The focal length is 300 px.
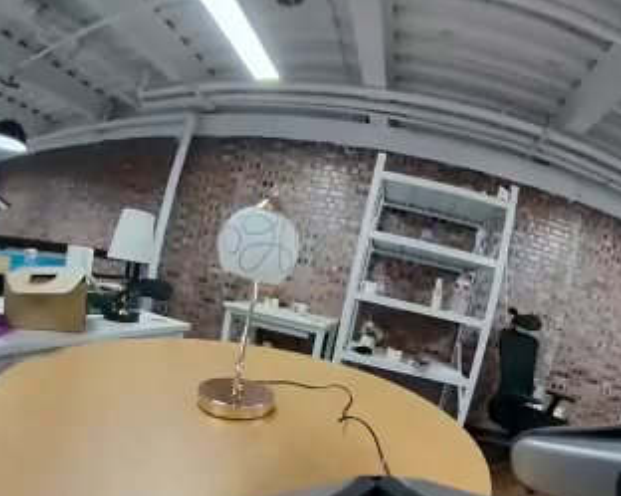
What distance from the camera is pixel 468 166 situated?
2537mm

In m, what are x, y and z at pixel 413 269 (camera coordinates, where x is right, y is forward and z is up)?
(0.874, 2.491, -0.167)

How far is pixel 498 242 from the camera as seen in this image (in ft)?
7.639

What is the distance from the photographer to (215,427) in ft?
1.430

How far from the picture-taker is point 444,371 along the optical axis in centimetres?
181.5

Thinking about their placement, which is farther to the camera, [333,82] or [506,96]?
[333,82]

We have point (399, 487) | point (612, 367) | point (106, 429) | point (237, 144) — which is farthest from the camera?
point (237, 144)

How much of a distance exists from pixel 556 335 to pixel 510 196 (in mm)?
1390

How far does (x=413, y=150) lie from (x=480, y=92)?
80.6 cm

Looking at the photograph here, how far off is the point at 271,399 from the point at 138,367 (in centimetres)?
35.0

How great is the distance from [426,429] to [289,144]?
296.4 centimetres

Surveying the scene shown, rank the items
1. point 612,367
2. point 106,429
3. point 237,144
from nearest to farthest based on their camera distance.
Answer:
point 106,429 → point 612,367 → point 237,144

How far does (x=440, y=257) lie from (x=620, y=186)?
1882mm

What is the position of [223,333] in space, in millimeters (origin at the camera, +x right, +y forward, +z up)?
(-683, 2262, -634)

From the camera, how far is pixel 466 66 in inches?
86.06

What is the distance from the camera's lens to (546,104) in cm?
210.4

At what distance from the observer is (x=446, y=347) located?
2.269 metres

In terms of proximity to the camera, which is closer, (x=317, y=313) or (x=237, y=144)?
(x=317, y=313)

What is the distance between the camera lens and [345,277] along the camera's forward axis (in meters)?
2.665

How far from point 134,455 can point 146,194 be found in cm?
370.0

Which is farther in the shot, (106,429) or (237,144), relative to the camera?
(237,144)

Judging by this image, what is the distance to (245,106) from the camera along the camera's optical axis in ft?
10.788

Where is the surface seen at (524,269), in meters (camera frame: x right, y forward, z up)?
(1.849, 2.226, -0.107)
